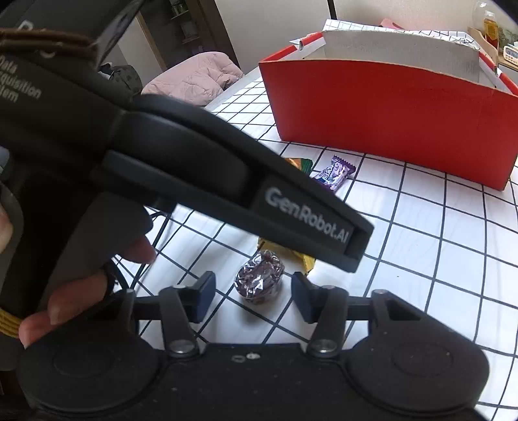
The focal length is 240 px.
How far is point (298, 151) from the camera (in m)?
0.28
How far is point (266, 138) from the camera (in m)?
0.31
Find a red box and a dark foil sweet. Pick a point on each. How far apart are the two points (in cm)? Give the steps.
Red box: pixel (436, 107), depth ~ 14.6 cm
Dark foil sweet: pixel (258, 281), depth ~ 15.1 cm
Offset across the image ~ 20.5 cm
Depth offset = 15.1 - 14.6 = 0.5 cm
Distance = sqrt(offset across the image**2 + depth offset**2) = sqrt(20.5**2 + 0.5**2) = 20.5 cm
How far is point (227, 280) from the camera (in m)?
0.19
